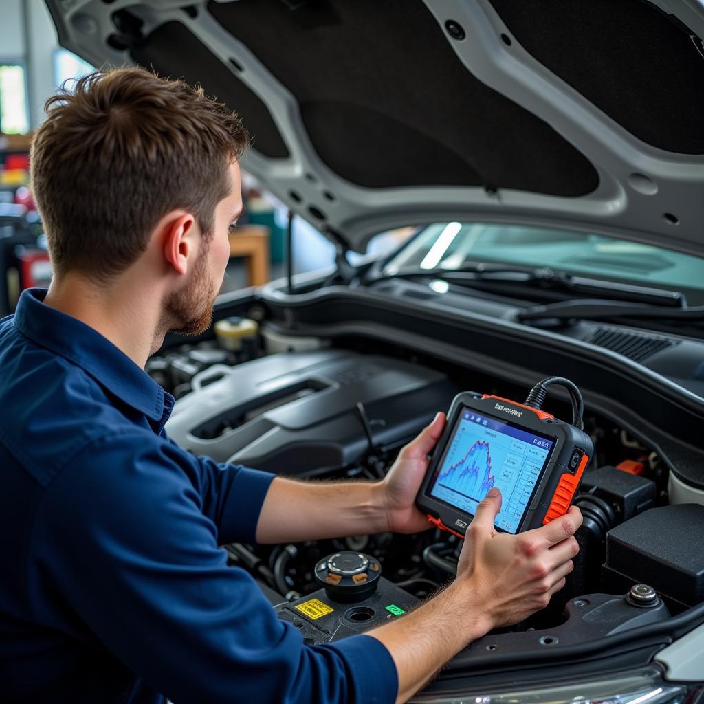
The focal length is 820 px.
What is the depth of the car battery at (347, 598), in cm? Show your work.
Opposite edges: (381, 564), (305, 641)
True size ≈ 17.8 cm
Size in pixels = √((381 − 305)² + (641 − 564)²) = 108 px
Depth = focal length × true size ÷ size in pixels = 820 × 17.8 ÷ 108 = 135.1 cm
